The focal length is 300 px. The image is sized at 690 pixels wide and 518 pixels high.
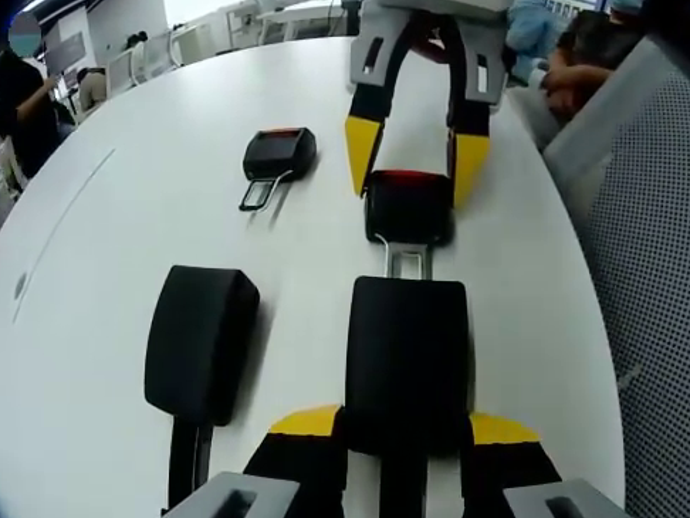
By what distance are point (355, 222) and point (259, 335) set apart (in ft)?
0.300

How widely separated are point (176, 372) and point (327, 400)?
0.240ft

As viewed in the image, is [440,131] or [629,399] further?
[440,131]

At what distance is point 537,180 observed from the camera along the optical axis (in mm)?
206

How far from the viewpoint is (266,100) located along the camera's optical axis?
0.324 meters

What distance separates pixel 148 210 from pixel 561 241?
0.331m

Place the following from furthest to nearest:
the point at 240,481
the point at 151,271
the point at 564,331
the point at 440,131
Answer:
the point at 440,131
the point at 151,271
the point at 564,331
the point at 240,481

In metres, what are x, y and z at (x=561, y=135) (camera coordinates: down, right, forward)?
(-0.122, 0.200, 0.214)

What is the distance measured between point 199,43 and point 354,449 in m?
4.302

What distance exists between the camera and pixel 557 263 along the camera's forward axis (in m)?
0.160

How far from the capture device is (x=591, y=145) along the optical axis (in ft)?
0.608

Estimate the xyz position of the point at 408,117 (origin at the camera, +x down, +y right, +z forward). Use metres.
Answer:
(-0.141, 0.058, 0.268)

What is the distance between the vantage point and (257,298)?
155 mm

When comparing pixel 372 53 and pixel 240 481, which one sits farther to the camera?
pixel 372 53

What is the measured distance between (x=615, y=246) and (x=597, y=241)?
0.067 feet

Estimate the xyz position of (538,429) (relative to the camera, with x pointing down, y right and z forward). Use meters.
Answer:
(0.085, 0.091, 0.107)

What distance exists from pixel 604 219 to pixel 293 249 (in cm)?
24.1

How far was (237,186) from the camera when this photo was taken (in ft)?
0.736

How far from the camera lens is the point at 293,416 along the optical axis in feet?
0.318

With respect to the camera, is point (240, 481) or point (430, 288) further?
point (430, 288)

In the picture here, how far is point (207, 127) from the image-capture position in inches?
11.80

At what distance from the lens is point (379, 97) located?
16.8 centimetres

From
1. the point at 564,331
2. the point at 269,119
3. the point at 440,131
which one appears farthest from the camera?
the point at 269,119
